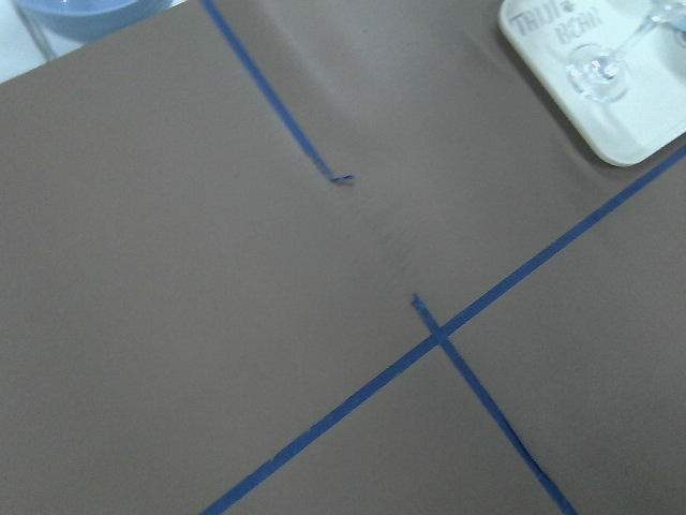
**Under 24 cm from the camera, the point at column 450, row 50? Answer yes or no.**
No.

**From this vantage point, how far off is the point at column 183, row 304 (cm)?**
Its depth is about 40.9 cm.

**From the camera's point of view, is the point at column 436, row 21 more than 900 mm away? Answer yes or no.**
No.

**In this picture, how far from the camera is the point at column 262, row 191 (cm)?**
Estimated at 45.1 cm.

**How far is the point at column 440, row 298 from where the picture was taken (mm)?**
429 mm or so.

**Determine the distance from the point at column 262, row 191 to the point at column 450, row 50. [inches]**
Estimated: 9.4 in.

